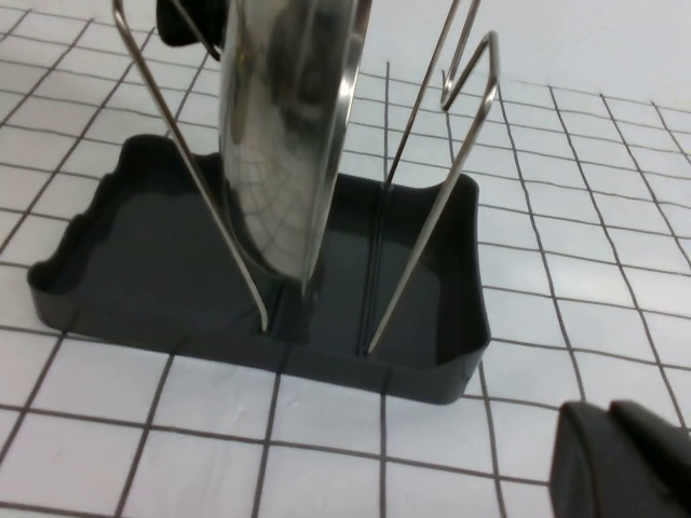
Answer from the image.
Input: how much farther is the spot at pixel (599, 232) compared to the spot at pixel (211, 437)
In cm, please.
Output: 17.4 cm
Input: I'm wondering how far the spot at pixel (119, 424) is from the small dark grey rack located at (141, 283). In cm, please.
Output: 8.7 cm
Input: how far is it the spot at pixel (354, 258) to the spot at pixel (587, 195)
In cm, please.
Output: 21.3 cm
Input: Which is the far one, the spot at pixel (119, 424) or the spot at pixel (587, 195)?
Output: the spot at pixel (587, 195)
